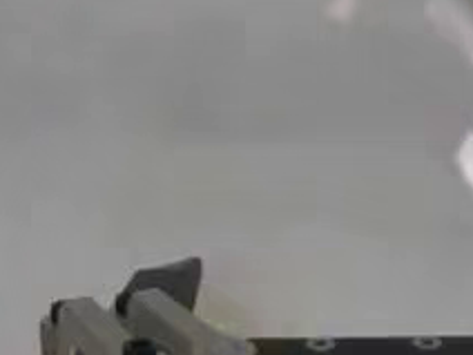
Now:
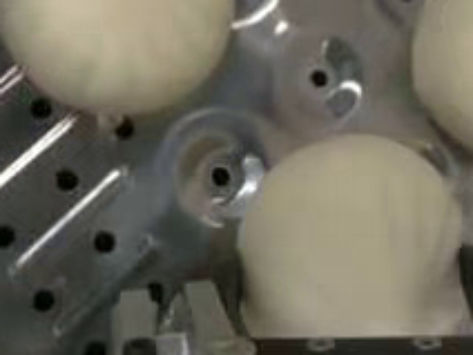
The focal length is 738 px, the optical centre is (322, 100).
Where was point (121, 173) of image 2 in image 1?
out of view
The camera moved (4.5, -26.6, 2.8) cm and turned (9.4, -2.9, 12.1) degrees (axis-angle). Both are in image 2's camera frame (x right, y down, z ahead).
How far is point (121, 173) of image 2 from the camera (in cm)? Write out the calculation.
Same point in image 1: out of view, so can't triangulate
Estimated depth ≈ 24.1 cm
